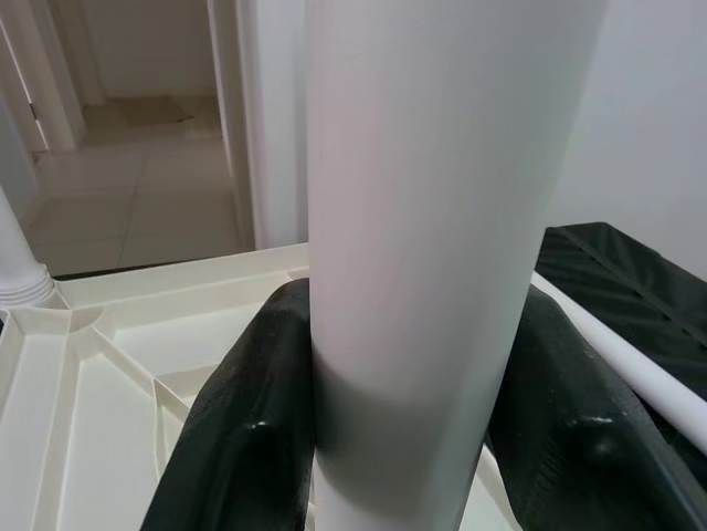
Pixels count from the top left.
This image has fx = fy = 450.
Operator: Camera distance of the upright white leg @ (442, 221) (centimeters)?
Robot: 5.4 cm
Operator: What's the z-distance of point (317, 237) from the camera (centimeters)?
Robot: 6.2 cm
Operator: Tell me if point (429, 488) is farther away than point (274, 210). Write 1 for yes and 0 for no.
Robot: 0
Operator: please estimate depth for point (27, 358)
(Unit: centimeters)
Robot: 37.7 cm
Operator: For this image, determine the depth of point (422, 462). (Unit: centimeters)
Robot: 6.9 cm
Operator: Not the pixel distance, the real one: how far is the upright white leg @ (442, 221) from point (317, 237) (centimeters)?
Robot: 1.8 cm
Operator: Estimate depth: point (360, 457). (Unit: centimeters)
Robot: 7.1 cm
